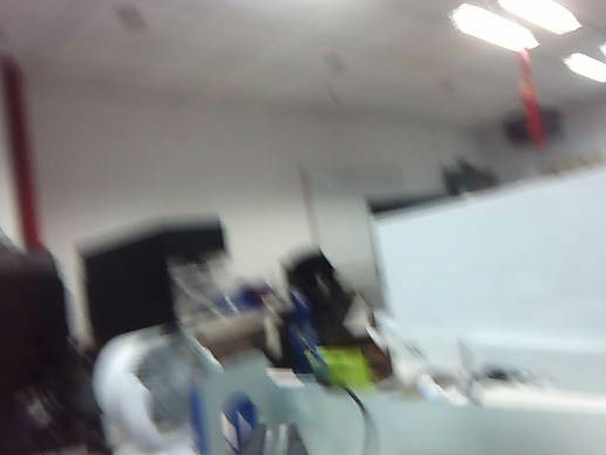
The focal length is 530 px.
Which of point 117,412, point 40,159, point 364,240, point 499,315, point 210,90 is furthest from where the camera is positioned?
point 364,240

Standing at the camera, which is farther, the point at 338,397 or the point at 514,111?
the point at 514,111

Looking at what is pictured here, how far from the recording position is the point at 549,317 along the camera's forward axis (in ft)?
2.578

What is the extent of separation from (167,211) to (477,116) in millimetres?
4024

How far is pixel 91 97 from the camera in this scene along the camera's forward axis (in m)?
4.414

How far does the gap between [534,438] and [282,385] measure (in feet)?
1.561

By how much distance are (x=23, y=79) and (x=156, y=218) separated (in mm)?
1429

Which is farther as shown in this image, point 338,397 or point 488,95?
point 488,95

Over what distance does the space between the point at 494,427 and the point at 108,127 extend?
14.183 ft

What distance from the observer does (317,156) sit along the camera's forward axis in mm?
5694

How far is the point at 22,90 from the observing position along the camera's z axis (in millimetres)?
4108

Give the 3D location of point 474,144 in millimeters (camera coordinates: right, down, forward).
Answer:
(2150, -1043, 6547)

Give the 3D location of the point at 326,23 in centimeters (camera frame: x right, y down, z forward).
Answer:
(17.9, -152.0, 395.5)

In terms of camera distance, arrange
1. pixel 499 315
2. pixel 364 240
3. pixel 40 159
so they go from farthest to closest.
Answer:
pixel 364 240 > pixel 40 159 > pixel 499 315

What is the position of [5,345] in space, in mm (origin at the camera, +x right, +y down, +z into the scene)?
(-778, 309, 1430)

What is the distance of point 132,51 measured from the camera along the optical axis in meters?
4.053

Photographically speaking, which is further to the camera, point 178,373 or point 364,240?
point 364,240

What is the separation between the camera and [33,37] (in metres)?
3.710

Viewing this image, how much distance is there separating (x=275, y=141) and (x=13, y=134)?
92.15 inches

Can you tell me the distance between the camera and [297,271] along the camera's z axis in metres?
2.553

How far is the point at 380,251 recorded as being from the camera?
1112mm

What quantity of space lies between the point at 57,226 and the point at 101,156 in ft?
2.221

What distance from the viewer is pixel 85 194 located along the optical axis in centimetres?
423.3
